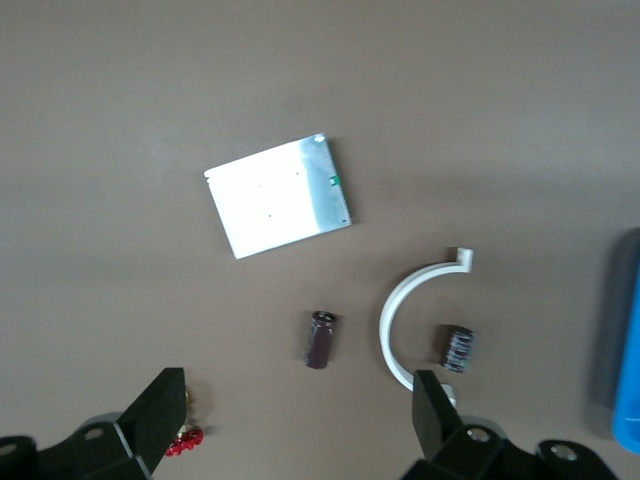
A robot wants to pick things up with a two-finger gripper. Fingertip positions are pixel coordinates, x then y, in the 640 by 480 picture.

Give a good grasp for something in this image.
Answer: [[301, 333], [340, 341]]

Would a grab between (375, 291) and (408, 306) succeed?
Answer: Yes

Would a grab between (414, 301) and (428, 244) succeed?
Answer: Yes

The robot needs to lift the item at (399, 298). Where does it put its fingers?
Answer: [[380, 292], [405, 303]]

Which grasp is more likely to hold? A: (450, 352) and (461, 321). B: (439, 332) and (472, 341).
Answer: B

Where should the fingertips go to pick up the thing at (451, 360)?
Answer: [[435, 339], [472, 348]]

